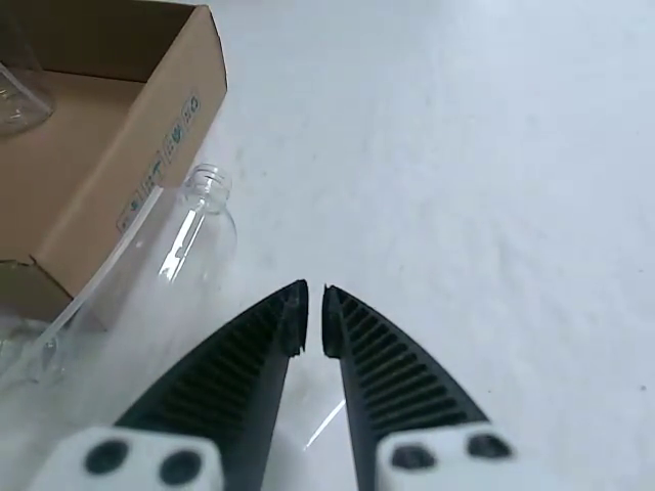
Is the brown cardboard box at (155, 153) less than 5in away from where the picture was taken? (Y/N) N
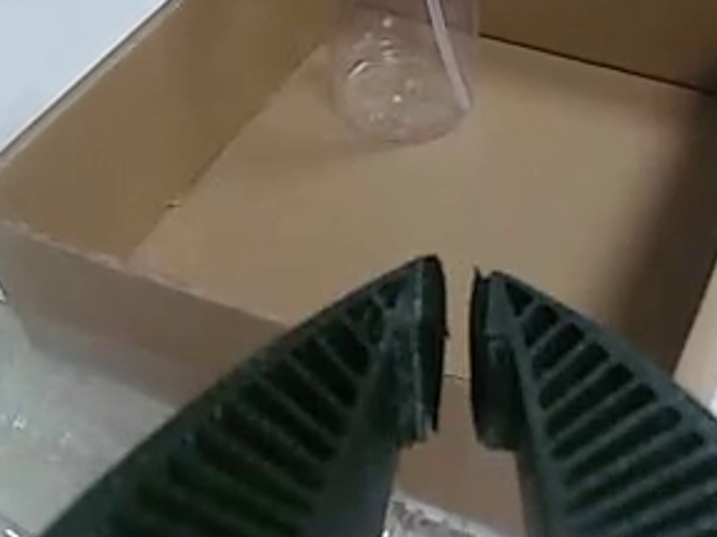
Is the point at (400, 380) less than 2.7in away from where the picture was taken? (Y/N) N
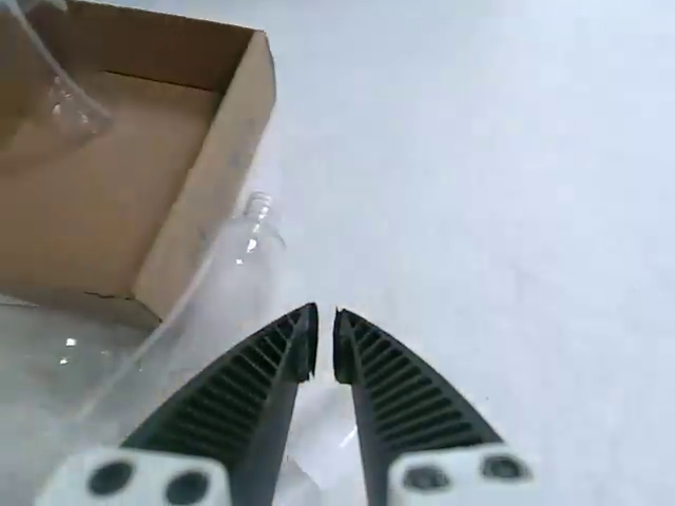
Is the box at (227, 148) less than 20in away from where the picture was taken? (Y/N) Y
